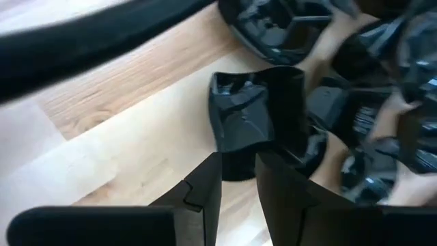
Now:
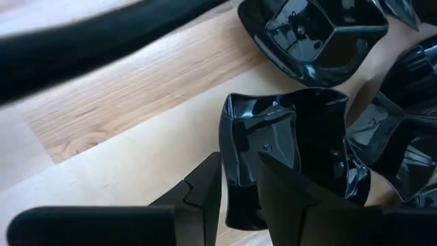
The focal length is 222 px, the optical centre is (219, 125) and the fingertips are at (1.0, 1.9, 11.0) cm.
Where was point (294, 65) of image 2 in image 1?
[263, 49]
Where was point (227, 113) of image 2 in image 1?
[212, 90]
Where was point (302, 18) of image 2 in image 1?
[269, 10]
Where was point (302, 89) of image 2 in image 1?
[271, 68]
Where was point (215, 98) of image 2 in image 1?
[202, 77]
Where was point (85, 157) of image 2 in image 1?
[92, 133]
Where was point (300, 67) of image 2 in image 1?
[268, 50]
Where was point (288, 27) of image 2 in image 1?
[258, 17]
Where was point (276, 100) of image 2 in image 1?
[251, 77]
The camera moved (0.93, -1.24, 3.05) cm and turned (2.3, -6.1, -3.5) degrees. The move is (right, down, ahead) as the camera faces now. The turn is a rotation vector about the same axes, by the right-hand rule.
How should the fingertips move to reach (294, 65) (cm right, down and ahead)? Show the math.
In image 1: (263, 49)
Lens distortion: small
Corrected for the turn = (263, 49) rotated by (-2.3, 6.1, 3.5) degrees = (292, 60)
Disparity in y = 60 − 65 = -5 px, too small to triangulate
Estimated depth ≈ 14.8 cm
Right of the camera = (x − centre x) × depth ÷ focal length = (294 − 219) × 14.8 ÷ 222 = 5.0 cm
Down from the camera = (y − centre y) × depth ÷ focal length = (65 − 125) × 14.8 ÷ 222 = -4.0 cm
Offset = (right, down, depth) − fingertips = (5.0, -4.0, 14.8) − (1.0, 1.9, 11.0) = (4.0, -5.9, 3.8) cm
Would the fingertips close on that exact spot? no
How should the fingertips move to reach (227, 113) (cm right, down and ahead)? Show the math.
In image 1: (212, 90)
Lens distortion: small
Corrected for the turn = (212, 90) rotated by (-2.3, 6.1, 3.5) degrees = (238, 99)
Disparity in y = 99 − 113 = -14 px
Pixels from centre = 99 − 125 = -26 px
Depth = (focal length × move down − pixels from centre × move ahead) ÷ disparity = (222 × (-1.24) − (-26) × 3.05) ÷ (-14) = (-275.28 − (-79.3)) ÷ (-14) = -195.98 ÷ (-14) = 14.0 cm
Right of the camera = (x − centre x) × depth ÷ focal length = (227 − 219) × 14.0 ÷ 222 = 0.5 cm
Down from the camera = (y − centre y) × depth ÷ focal length = (113 − 125) × 14.0 ÷ 222 = -0.8 cm
Offset = (right, down, depth) − fingertips = (0.5, -0.8, 14.0) − (1.0, 1.9, 11.0) = (-0.5, -2.7, 3.0) cm
Would the fingertips close on that exact spot? no
